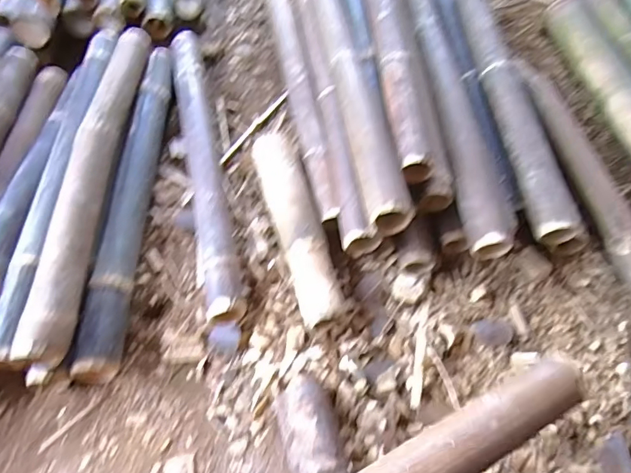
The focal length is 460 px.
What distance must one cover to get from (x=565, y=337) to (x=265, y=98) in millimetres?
690

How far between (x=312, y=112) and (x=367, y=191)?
0.271m

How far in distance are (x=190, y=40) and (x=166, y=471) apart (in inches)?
32.16

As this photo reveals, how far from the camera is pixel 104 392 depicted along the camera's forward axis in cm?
65.0

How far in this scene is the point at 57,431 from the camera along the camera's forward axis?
0.628 metres

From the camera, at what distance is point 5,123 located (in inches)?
32.80

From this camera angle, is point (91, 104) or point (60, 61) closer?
point (91, 104)

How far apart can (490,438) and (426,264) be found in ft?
0.966

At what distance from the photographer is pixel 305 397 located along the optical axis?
584mm

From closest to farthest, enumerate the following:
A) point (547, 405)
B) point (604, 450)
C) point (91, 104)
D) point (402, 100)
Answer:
point (547, 405)
point (604, 450)
point (402, 100)
point (91, 104)

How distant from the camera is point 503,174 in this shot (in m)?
0.765

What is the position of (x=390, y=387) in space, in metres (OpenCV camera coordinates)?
(0.102, 0.204, 0.624)

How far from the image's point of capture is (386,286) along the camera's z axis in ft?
2.319

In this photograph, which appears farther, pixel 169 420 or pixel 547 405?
pixel 169 420

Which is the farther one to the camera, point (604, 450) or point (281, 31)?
point (281, 31)

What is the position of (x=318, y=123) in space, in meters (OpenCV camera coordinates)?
(0.006, -0.200, 0.818)

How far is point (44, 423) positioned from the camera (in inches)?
25.09

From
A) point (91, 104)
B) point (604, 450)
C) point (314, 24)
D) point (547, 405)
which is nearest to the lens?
point (547, 405)

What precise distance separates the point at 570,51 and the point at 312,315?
2.543ft

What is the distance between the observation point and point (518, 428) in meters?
0.444

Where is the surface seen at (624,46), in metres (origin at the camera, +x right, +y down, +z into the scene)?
(0.585, -0.360, 0.871)

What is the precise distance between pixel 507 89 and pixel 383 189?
0.356 m

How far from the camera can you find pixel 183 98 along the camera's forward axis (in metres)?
0.881
